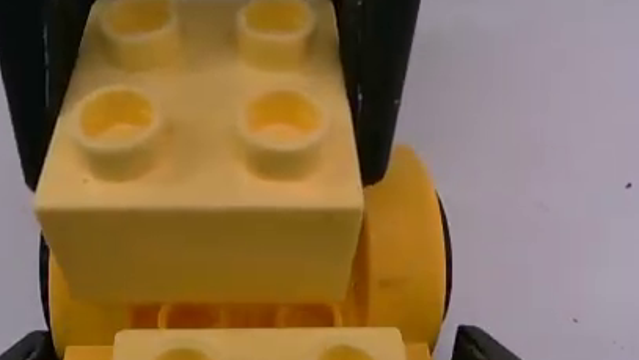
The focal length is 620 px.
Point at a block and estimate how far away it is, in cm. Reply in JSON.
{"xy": [200, 180], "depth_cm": 6.8}
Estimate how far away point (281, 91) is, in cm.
7.3
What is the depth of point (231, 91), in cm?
7.6
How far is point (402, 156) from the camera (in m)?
0.095
